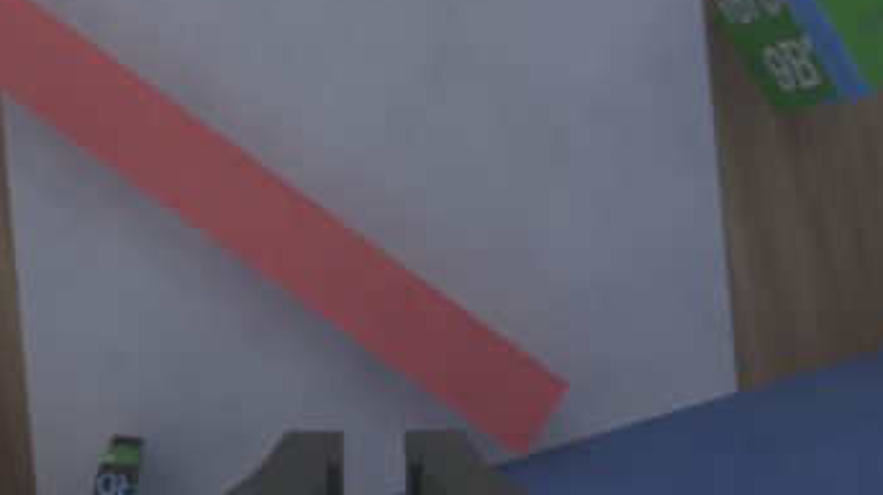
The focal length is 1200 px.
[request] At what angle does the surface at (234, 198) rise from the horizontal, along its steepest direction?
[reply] 0 degrees
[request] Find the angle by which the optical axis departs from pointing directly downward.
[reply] 11 degrees
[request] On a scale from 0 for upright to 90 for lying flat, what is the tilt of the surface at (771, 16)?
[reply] 0 degrees
